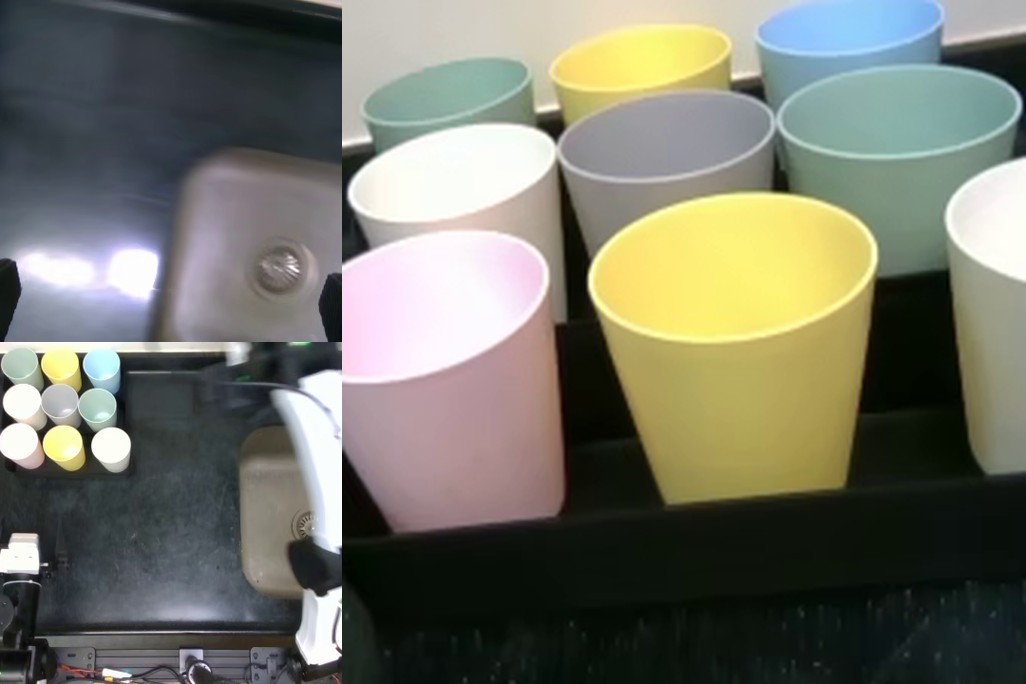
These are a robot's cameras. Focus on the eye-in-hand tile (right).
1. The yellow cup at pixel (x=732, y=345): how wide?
About 6.7 centimeters.
